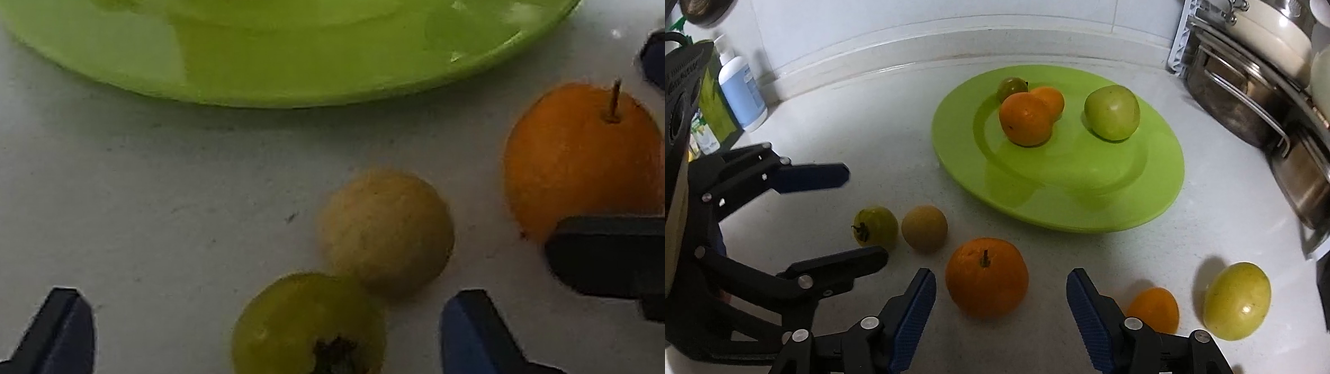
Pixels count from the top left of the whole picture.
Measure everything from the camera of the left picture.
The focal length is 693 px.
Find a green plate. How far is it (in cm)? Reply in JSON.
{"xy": [387, 25], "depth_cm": 19.5}
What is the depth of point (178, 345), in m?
0.145
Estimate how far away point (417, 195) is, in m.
0.143
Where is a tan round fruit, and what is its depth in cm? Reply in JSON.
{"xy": [387, 232], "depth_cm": 13.7}
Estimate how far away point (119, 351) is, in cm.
14.4
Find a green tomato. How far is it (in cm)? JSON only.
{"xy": [309, 361], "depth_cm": 11.6}
